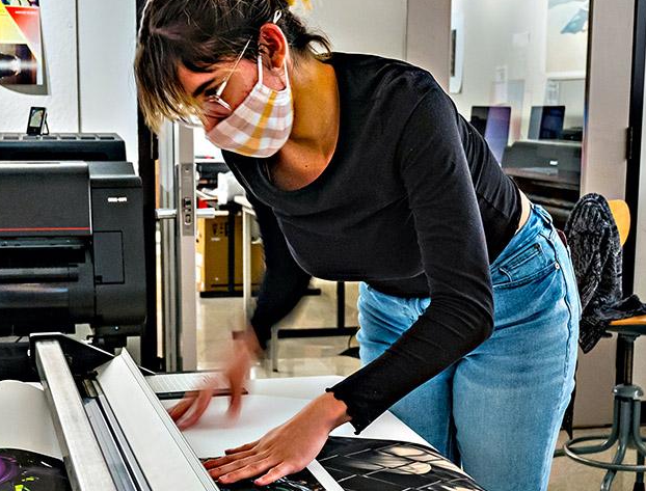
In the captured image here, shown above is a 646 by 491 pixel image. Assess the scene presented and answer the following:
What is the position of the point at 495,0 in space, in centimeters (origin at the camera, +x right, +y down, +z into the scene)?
(64, -90, 334)

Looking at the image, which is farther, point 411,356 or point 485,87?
point 485,87

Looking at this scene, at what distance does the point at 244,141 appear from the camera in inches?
47.7

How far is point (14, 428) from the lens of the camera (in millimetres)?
1037

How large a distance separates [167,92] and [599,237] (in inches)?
81.3

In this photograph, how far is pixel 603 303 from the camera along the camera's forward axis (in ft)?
9.65

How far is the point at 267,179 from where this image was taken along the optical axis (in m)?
1.29

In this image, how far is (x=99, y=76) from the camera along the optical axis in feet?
8.52

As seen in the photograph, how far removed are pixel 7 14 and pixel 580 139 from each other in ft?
6.90

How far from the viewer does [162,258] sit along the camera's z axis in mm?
2822

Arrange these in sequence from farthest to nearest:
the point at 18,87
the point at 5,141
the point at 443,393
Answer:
the point at 18,87 → the point at 5,141 → the point at 443,393

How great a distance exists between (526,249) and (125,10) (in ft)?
5.38

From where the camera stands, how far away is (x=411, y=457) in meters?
1.11

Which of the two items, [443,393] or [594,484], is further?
[594,484]

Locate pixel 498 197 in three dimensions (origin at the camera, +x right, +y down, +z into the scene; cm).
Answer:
(26, -7, 135)

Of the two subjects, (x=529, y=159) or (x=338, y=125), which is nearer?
(x=338, y=125)

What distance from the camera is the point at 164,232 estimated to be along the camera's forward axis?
2726mm

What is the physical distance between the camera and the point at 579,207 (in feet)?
9.69

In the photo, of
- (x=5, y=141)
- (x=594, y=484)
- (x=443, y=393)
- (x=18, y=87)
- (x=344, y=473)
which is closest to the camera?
(x=344, y=473)

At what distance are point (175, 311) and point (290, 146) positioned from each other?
4.77 feet

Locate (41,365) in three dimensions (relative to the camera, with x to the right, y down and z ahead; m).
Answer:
(-0.39, 0.16, 1.23)

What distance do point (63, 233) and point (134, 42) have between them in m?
1.08

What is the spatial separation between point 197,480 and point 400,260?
52cm
